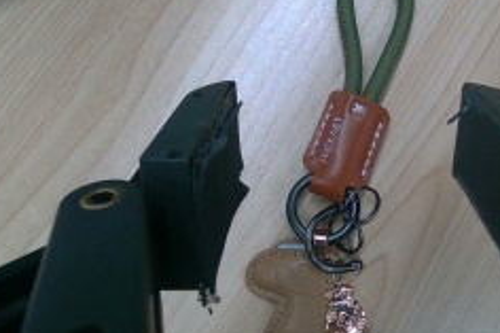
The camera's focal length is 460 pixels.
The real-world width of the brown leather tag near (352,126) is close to 25 mm.
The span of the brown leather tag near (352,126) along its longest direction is 39 mm.
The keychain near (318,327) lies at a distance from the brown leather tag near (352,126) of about 74 mm.
